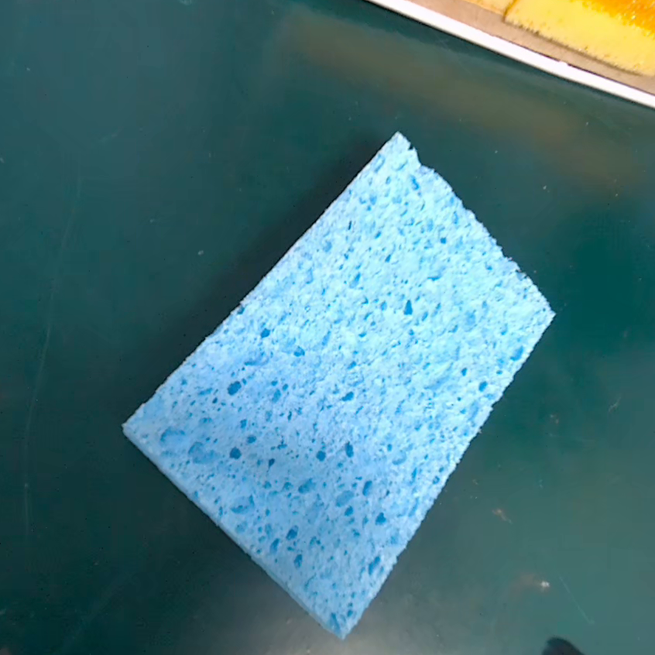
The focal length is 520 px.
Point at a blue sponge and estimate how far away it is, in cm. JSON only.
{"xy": [313, 423], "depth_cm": 13.8}
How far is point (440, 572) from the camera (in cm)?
15.9
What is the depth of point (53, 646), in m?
0.12
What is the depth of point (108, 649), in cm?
12.8
